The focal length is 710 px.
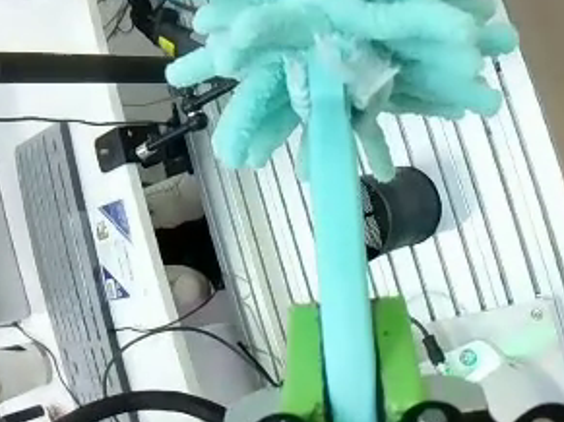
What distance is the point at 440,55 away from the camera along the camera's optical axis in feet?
0.441

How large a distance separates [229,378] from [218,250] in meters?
0.148

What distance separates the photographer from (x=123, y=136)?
2.457 ft

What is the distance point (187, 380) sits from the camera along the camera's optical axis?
2.478 ft

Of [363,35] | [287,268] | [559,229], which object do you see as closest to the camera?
[363,35]

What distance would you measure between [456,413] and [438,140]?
497 millimetres

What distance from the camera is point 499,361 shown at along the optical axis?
567 mm

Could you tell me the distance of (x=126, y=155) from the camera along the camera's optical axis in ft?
2.464

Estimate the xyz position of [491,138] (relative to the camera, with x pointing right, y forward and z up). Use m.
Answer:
(0.167, 0.547, 0.057)

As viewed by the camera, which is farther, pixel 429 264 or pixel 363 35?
pixel 429 264

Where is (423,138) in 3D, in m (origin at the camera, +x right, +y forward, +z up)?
(0.123, 0.602, 0.062)

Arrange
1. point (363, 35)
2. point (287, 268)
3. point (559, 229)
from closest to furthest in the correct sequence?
point (363, 35), point (559, 229), point (287, 268)

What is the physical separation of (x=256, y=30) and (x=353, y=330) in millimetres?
59

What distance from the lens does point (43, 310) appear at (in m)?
0.896

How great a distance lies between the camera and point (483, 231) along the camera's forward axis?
56.5 cm

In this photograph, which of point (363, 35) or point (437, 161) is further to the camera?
point (437, 161)

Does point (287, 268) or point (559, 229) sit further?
point (287, 268)

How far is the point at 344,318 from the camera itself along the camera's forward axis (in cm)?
12.5

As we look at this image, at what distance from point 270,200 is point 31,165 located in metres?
0.336

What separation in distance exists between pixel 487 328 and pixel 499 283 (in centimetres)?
4.1

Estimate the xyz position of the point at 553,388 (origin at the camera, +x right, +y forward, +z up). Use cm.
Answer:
(21.7, 53.4, -14.8)

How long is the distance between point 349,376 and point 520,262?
45.6 cm

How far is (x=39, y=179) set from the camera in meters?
0.868
